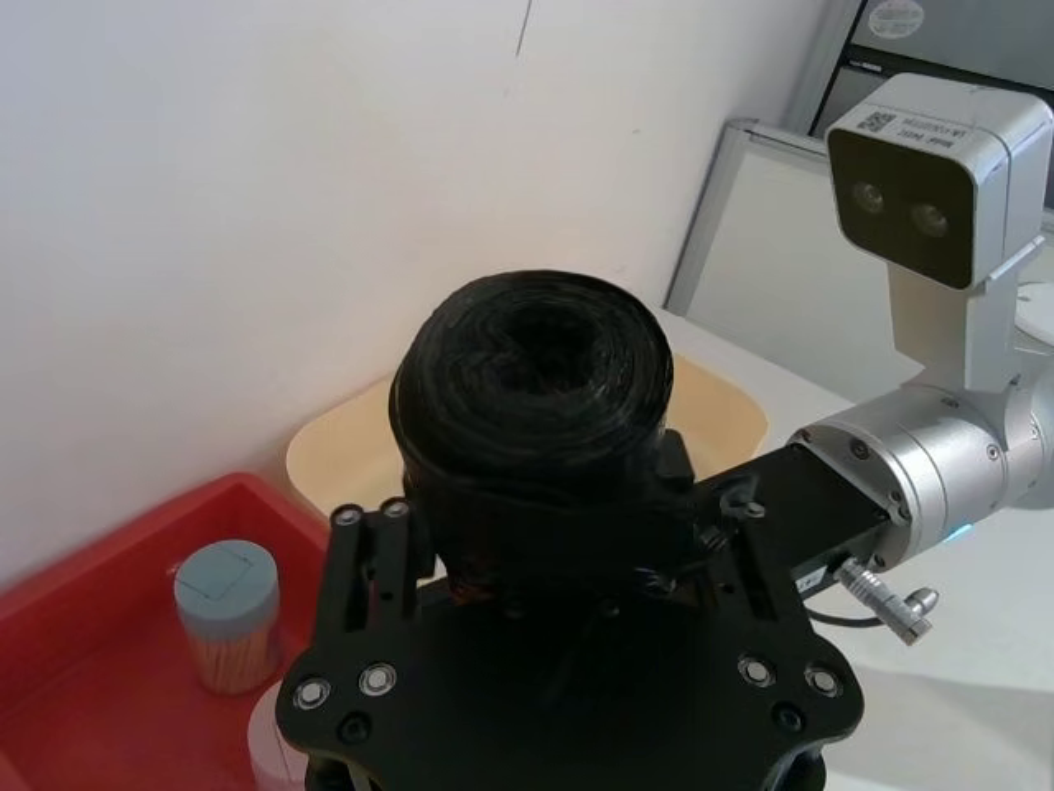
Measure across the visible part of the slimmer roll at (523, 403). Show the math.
Real span ≈ 4.5 cm
Endpoints: (455, 294), (587, 506)
Apparent span = √((587 − 455)² + (506 − 294)²) = 250 px
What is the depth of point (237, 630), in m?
0.33
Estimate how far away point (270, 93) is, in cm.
32.6
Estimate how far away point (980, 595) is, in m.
0.56
